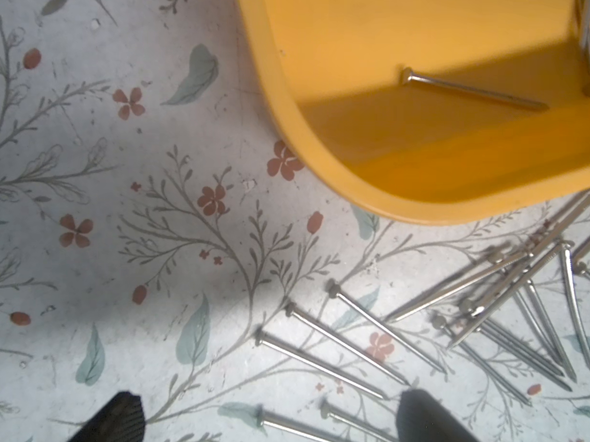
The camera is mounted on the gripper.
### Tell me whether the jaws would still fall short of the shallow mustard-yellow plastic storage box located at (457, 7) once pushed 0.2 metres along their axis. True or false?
false

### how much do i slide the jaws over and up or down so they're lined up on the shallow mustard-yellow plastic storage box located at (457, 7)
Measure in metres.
right by 0.083 metres; up by 0.103 metres

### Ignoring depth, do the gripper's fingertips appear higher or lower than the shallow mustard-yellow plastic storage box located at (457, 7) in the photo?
lower

